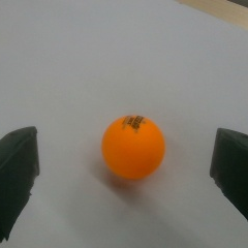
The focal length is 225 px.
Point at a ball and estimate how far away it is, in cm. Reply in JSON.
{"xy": [133, 148], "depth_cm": 12.9}
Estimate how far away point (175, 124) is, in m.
0.182
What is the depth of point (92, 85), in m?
0.205
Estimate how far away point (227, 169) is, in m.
0.086
